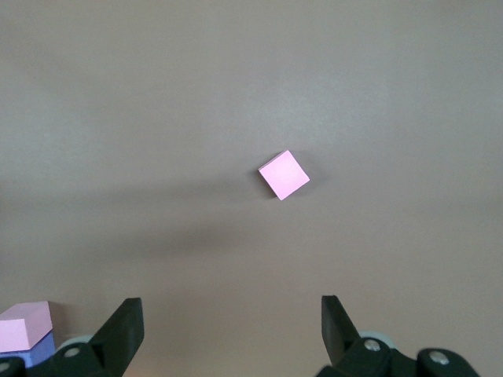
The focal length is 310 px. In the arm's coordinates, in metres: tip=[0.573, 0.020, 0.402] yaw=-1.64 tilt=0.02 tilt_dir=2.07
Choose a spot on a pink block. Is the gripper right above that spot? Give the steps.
Pink block: at (284, 173)
Spot straight below the gripper: (249, 194)
Error right in the picture ≈ 0.060 m
Error up in the picture ≈ 0.042 m
Picture right, in the arm's axes = (cos(yaw), sin(yaw)) = (cos(-1.64), sin(-1.64)) = (-0.069, -0.998)
Picture up, in the arm's axes = (-sin(yaw), cos(yaw)) = (0.998, -0.069)
Move = error right · picture right + error up · picture up = 0.060 · (-0.069, -0.998) + 0.042 · (0.998, -0.069) = (0.038, -0.063) m
Target = tip + move = (0.573, 0.020) + (0.038, -0.063) = (0.611, -0.043) m
Length of the move = √(0.038² + (-0.063)²) = 0.074 m
Lined up (within 0.02 m)? 0.074 ≥ 0.02, so no
